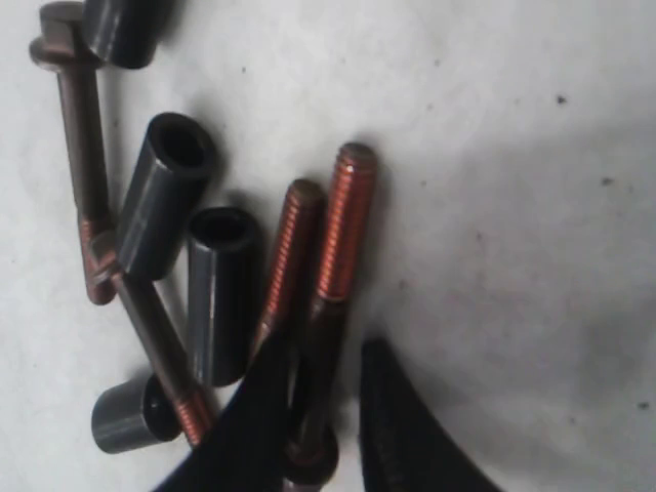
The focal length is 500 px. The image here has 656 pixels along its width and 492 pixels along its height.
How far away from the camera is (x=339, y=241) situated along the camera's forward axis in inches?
3.69

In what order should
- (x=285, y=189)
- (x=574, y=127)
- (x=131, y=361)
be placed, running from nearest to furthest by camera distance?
(x=574, y=127)
(x=285, y=189)
(x=131, y=361)

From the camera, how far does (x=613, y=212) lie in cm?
7.8

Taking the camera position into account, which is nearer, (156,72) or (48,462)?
(156,72)

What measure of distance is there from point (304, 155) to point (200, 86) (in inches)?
1.09

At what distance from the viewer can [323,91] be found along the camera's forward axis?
3.68 inches

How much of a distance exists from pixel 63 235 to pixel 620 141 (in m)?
0.143

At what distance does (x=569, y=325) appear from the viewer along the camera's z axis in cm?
8.8

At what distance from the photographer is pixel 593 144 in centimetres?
7.6

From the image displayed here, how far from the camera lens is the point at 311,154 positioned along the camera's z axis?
3.91 inches

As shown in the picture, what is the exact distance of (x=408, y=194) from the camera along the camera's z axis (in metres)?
0.093

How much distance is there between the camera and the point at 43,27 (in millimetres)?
106

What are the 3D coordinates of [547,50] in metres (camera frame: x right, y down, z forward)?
(0.031, -0.025, 0.075)

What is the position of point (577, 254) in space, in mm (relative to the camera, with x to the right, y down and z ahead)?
(40, 5, 83)

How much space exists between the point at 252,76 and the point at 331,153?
22 millimetres

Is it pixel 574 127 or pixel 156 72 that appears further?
pixel 156 72

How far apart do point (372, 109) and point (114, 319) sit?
10.7 centimetres

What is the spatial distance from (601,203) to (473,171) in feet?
0.065

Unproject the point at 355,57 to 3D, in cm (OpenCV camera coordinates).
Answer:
(0.4, -2.9, 8.8)

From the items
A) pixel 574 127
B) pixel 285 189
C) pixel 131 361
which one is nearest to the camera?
pixel 574 127

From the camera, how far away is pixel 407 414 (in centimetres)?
9.0

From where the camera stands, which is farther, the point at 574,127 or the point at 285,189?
the point at 285,189
